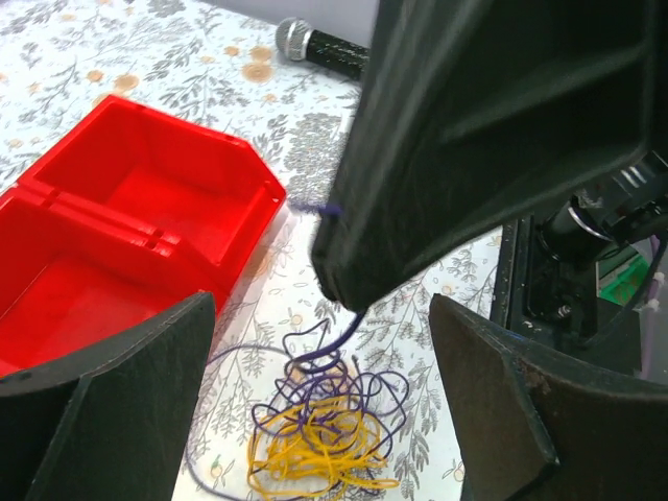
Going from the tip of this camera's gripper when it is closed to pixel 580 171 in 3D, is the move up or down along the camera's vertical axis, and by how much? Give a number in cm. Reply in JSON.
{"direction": "up", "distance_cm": 3.7}

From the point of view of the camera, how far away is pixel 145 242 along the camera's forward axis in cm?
29.6

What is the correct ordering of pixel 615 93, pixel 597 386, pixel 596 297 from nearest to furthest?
pixel 597 386 → pixel 615 93 → pixel 596 297

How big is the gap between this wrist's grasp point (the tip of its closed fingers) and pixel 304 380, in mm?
207

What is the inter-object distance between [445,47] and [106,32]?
619mm

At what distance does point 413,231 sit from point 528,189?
32mm

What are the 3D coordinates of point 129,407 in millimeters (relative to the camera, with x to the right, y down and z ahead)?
(-42, 33, 86)

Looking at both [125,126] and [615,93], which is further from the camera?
[125,126]

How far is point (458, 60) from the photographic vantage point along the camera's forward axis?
0.242 feet

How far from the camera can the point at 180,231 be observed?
15.52 inches

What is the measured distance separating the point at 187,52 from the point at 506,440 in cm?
58.6

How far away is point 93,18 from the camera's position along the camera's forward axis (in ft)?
1.809

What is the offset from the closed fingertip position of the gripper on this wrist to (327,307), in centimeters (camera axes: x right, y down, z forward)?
(0.3, 3.0, 22.4)

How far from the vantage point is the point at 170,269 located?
1.008 ft

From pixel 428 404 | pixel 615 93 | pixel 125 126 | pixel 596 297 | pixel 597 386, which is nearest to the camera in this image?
pixel 597 386

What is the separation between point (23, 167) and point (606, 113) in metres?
0.495

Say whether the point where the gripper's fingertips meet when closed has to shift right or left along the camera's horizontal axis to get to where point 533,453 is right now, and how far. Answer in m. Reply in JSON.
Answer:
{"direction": "right", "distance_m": 0.041}

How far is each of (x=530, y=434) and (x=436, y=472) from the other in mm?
275

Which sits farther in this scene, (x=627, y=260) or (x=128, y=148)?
(x=627, y=260)

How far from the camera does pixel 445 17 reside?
0.072 meters

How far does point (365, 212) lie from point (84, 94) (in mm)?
527

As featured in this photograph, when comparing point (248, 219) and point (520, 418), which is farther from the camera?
point (248, 219)

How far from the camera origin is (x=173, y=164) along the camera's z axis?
407 mm

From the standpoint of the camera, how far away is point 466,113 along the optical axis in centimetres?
8.0

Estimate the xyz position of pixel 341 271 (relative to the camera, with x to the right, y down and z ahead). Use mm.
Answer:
(3, 3, 78)

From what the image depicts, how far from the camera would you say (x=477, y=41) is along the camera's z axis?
0.248 feet

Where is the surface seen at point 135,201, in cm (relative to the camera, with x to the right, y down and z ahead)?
(-19.0, -5.2, 40.6)
